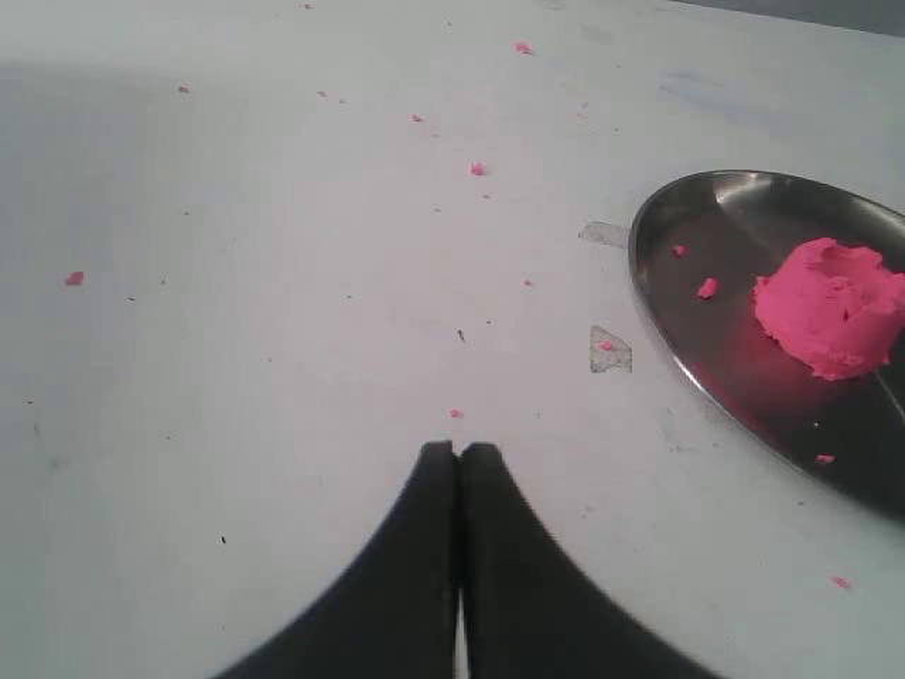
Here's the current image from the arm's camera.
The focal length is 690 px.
Along the approach vector, what's the offset from the TCP to the plate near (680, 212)?
A: 15.6 cm
B: 31.1 cm
B
Robot, is the dough under 20 cm from your finger tips?
A: No
B: Yes
A
Need the left-right offset of the plate wrt the fingertips.
A: left: 13.6 cm
B: right: 13.6 cm
B
